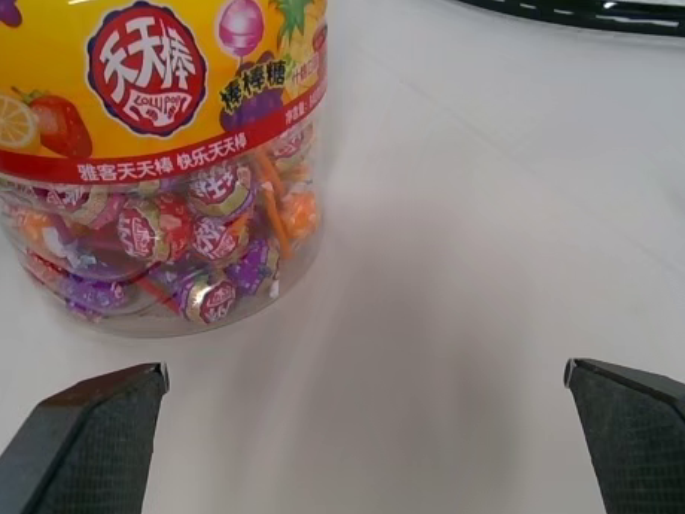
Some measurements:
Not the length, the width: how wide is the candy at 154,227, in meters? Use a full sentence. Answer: The width across the candy at 154,227 works out to 0.024 m.
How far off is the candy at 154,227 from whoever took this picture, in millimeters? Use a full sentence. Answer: The range from the camera to the candy at 154,227 is 200 mm.
